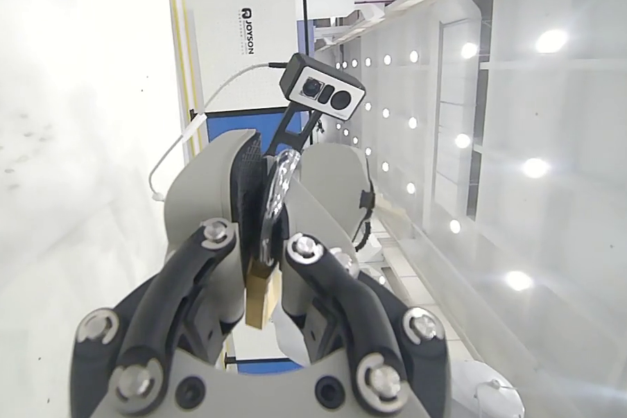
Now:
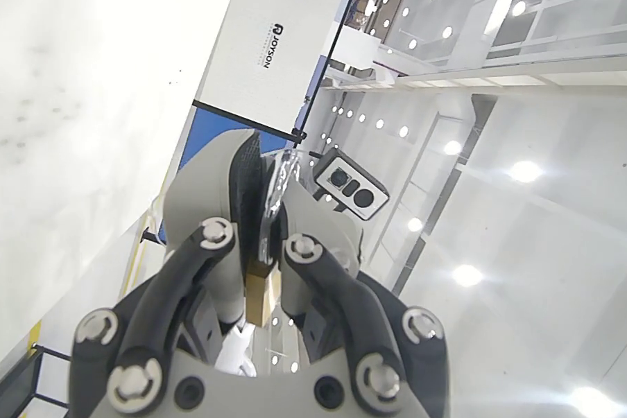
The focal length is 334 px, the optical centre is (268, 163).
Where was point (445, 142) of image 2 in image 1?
[459, 48]
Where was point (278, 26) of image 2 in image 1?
[246, 10]
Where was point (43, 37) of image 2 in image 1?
out of view
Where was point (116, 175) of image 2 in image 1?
[127, 185]
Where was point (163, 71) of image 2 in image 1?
[127, 79]
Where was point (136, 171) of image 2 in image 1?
[148, 179]
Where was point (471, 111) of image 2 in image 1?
[473, 6]
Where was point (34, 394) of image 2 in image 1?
out of view
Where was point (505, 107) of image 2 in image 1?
out of view
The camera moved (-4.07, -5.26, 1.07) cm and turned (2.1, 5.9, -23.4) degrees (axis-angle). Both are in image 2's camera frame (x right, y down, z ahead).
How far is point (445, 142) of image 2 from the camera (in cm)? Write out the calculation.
Match in image 1: (459, 48)
Lens distortion: small
Corrected for the turn = (459, 48) rotated by (-2.1, -5.9, 23.4) degrees = (440, 140)
Shift in x = 440 - 445 = -5 px, too small to triangulate
Estimated depth ~ 722.8 cm
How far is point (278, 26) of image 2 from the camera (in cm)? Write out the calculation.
Match in image 1: (246, 10)
Lens distortion: small
Corrected for the turn = (246, 10) rotated by (-2.1, -5.9, 23.4) degrees = (272, 21)
Shift in x = 272 - 278 = -6 px, too small to triangulate
Estimated depth ~ 282.8 cm
